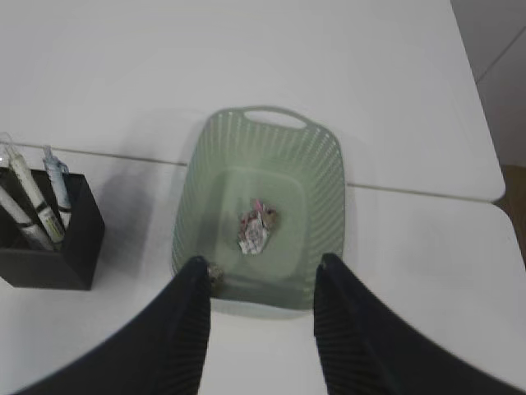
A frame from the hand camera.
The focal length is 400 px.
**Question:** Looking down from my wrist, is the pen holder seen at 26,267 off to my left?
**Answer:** Yep.

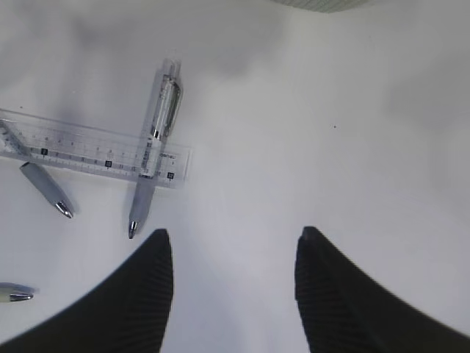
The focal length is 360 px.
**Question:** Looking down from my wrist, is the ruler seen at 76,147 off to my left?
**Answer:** Yep.

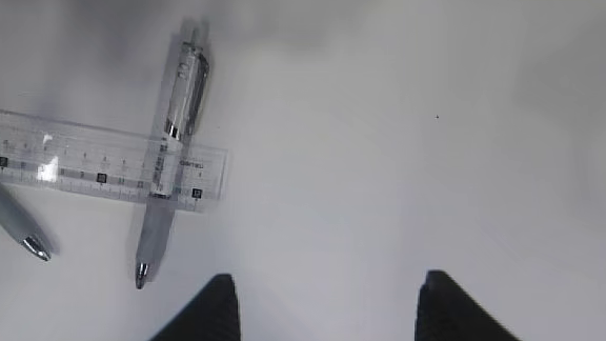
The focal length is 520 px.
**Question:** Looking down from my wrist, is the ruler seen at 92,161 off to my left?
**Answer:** Yep.

